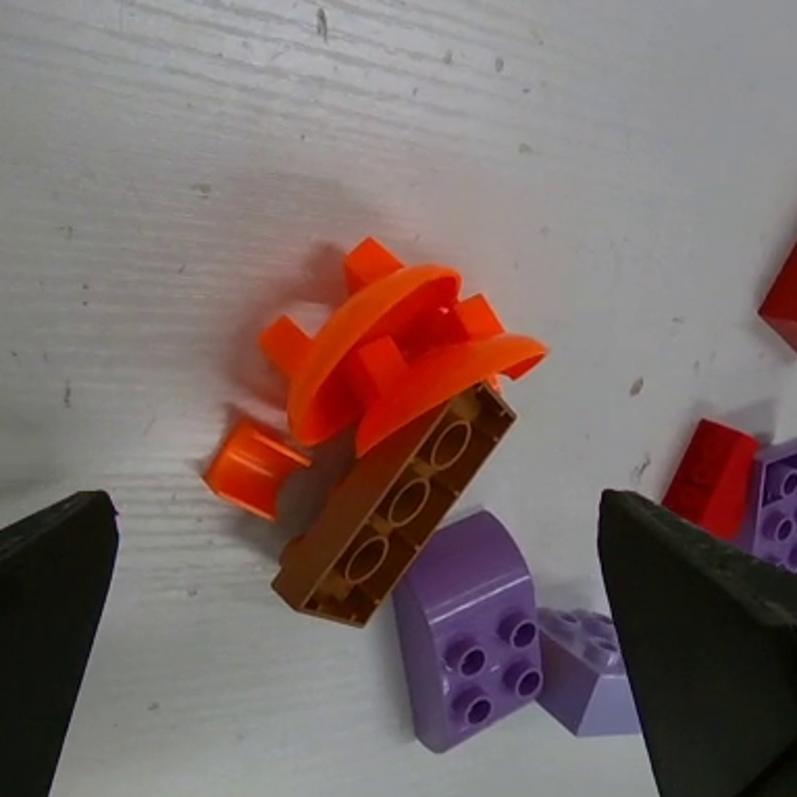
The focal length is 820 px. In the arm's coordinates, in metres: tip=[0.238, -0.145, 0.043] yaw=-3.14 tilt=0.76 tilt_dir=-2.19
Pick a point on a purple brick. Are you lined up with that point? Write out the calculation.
Purple brick: pixel (467, 614)
Where the gripper would land, going straight down: (286, 458)
Offset right in the picture ≈ 0.042 m
Offset up in the picture ≈ -0.046 m
Picture right, in the arm's axes = (cos(yaw), sin(yaw)) = (cos(-3.14), sin(-3.14)) = (-1.000, -0.002)
Picture up, in the arm's axes = (-sin(yaw), cos(yaw)) = (0.002, -1.000)
Move = offset right × picture right + offset up × picture up = 0.042 × (-1.000, -0.002) + (-0.046) × (0.002, -1.000) = (-0.042, 0.046) m
Goal = tip + move = (0.238, -0.145) + (-0.042, 0.046) = (0.196, -0.099) m
Distance to move = √((-0.042)² + 0.046²) = 0.062 m
Lined up (within 0.02 m)? 0.062 ≥ 0.02, so no
